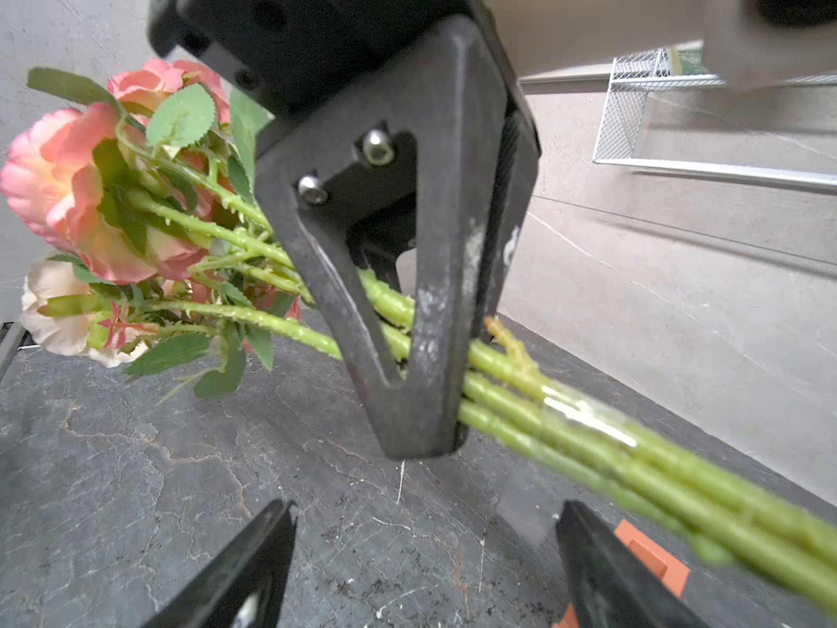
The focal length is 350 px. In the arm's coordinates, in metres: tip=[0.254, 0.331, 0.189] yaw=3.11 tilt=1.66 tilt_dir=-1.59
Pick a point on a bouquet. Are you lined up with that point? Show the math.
Bouquet: pixel (170, 282)
Where the gripper would land if lowered straight down: (435, 515)
Offset right in the picture: about -0.138 m
Offset up in the picture: about 0.102 m
Picture right, in the arm's axes = (cos(yaw), sin(yaw)) = (cos(3.11), sin(3.11)) = (-1.000, 0.032)
Picture up, in the arm's axes = (-sin(yaw), cos(yaw)) = (-0.032, -1.000)
Move = offset right * picture right + offset up * picture up = -0.138 * (-1.000, 0.032) + 0.102 * (-0.032, -1.000) = (0.135, -0.106) m
Goal = tip + move = (0.254, 0.331) + (0.135, -0.106) = (0.389, 0.225) m
Distance to move = sqrt(0.135^2 + (-0.106)^2) = 0.172 m
Lined up (within 0.02 m)? 0.172 >= 0.02, so no
